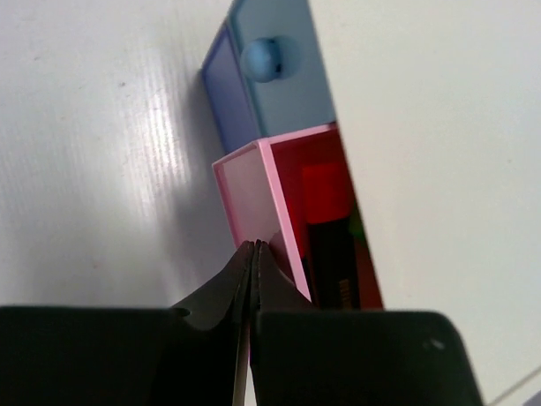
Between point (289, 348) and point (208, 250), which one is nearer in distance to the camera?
point (289, 348)

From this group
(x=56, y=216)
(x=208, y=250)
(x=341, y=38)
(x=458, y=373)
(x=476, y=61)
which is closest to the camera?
(x=458, y=373)

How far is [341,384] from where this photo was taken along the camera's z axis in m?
0.030

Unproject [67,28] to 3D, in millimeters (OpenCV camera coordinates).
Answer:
(-137, -118, 233)

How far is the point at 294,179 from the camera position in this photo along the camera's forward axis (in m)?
0.154

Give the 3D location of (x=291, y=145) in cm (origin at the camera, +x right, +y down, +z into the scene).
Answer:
(0.9, -2.3, 14.2)

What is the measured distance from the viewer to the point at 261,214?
0.452 ft

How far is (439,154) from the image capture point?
0.472 ft

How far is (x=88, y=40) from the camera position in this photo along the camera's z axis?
9.36 inches

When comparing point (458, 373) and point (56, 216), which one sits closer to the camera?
point (458, 373)

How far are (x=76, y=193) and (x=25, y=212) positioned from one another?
0.033 m

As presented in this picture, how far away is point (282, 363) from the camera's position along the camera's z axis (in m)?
0.031

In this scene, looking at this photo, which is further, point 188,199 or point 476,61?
point 188,199

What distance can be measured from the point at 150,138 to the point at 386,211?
18.5 cm

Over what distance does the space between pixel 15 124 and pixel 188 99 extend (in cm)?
11.4

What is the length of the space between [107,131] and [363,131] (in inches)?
7.40

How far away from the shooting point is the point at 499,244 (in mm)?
157

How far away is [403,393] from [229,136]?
0.765 feet

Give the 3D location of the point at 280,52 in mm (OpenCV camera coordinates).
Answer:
(4, -66, 153)

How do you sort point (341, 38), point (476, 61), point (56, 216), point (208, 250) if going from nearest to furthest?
1. point (341, 38)
2. point (476, 61)
3. point (56, 216)
4. point (208, 250)

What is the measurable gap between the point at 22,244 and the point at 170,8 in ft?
0.644

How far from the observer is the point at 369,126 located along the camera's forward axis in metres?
0.131

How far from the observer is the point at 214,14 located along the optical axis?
270 mm
